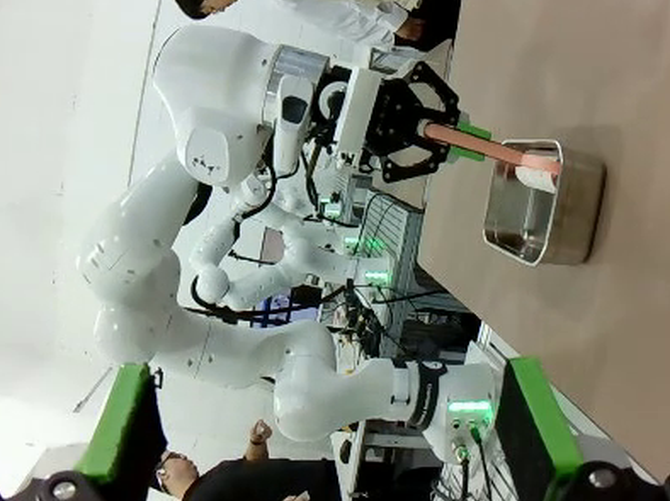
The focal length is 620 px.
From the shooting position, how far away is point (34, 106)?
4.172 metres

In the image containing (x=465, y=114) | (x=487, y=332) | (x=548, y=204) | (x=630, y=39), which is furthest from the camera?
(x=487, y=332)

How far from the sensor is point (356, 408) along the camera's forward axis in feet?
3.444

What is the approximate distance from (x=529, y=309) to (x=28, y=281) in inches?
180.78

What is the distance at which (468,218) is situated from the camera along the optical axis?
96.6 cm

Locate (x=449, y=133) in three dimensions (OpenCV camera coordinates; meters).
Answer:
(0.116, -0.118, 0.609)

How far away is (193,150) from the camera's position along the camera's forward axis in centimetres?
64.8

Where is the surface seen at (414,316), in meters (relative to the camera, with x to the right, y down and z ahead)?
(0.307, 0.260, 2.387)

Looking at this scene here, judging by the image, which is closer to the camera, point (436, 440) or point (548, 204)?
point (548, 204)

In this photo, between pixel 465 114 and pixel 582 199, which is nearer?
pixel 582 199

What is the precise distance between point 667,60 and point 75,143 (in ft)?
14.659

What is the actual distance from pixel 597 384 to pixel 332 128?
13.69 inches

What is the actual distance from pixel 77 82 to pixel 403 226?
10.426 feet

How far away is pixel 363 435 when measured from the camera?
2.137 m

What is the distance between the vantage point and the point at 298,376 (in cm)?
103.7

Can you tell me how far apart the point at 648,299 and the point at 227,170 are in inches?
17.35

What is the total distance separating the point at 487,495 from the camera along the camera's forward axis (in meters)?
1.027

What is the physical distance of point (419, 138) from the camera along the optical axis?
619 mm

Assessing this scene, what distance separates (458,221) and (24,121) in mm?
4167

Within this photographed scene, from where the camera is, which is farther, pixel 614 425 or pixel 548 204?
pixel 548 204

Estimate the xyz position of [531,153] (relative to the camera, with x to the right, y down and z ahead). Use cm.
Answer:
(20.9, -10.2, 62.9)

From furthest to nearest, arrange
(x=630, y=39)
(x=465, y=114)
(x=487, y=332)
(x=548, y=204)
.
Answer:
(x=487, y=332), (x=465, y=114), (x=548, y=204), (x=630, y=39)

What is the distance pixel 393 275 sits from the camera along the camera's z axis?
2158 mm
